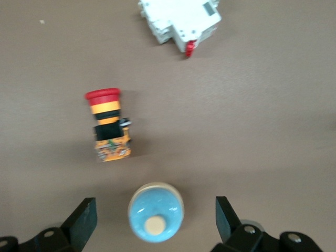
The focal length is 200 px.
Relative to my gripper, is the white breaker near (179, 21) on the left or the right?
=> Right for the white breaker near (179, 21).
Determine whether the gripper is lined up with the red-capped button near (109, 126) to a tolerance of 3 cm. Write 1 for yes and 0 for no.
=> 0
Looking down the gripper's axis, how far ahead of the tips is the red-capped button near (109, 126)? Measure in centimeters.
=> Approx. 5.7 cm.
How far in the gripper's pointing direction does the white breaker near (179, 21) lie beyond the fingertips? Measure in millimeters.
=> Approx. 60 mm.
